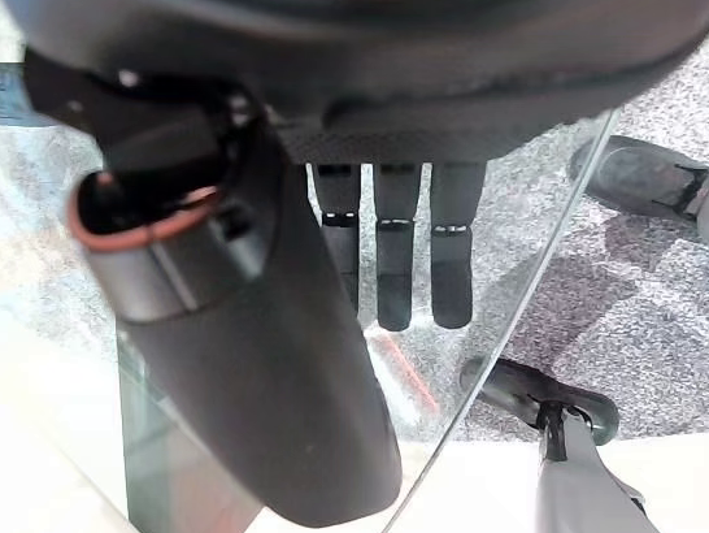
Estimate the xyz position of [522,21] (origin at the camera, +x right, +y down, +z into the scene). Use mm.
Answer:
(19, -28, 46)

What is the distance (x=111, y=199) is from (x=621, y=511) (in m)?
0.410

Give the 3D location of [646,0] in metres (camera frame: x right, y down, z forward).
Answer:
(0.033, -0.030, 0.045)

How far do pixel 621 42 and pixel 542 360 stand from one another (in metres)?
0.576

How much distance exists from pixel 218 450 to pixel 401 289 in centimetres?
9.5

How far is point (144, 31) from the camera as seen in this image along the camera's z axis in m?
0.049

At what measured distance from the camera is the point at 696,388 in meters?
0.496

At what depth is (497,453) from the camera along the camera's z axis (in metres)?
0.602

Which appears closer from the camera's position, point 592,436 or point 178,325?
point 178,325

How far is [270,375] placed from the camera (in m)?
0.075

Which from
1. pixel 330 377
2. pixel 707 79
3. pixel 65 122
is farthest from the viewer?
pixel 707 79

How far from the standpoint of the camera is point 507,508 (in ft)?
2.015

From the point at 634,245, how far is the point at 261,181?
0.554 metres

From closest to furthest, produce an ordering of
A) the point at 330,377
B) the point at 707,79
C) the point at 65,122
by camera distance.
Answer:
the point at 65,122 < the point at 330,377 < the point at 707,79

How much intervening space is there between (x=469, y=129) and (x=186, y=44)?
45 mm

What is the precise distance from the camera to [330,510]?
0.098 meters

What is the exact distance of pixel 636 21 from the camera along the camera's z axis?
4.7 centimetres

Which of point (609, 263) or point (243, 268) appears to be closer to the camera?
point (243, 268)

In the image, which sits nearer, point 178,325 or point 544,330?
point 178,325

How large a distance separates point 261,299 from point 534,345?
1.840 feet

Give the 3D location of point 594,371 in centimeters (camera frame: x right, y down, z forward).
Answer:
(32.5, 14.2, 53.2)

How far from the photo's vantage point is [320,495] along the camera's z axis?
94 mm

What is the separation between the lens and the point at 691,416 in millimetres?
504
